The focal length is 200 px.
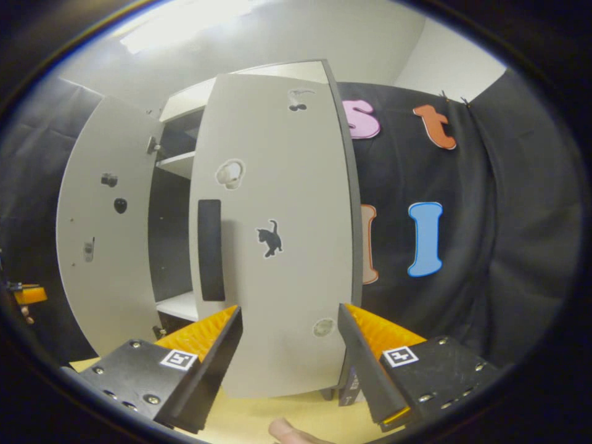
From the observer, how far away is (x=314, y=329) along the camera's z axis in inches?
11.76

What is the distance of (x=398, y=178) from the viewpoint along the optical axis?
0.658m

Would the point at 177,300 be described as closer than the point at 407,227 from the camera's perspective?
Yes

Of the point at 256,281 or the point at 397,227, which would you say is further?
the point at 397,227

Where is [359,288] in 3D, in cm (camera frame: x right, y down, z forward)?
(11.5, 13.4, 32.0)

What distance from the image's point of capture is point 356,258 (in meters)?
0.321

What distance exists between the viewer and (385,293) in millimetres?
661

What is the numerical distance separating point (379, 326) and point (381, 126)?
0.826m

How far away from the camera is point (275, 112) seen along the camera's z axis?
0.311 metres

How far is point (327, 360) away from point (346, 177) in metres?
0.401

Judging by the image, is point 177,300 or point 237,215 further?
point 177,300

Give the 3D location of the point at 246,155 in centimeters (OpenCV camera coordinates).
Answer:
(-7.9, -12.3, 29.6)

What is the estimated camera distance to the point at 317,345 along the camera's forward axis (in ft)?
0.976

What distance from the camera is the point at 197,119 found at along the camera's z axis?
476 millimetres

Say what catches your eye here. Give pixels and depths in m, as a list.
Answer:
- small black cat sticker (270, 238): 0.298 m
- black handle (210, 250): 0.254 m

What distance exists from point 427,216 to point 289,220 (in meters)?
0.615

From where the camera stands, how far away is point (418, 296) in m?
0.637

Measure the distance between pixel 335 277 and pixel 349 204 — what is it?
0.460 ft
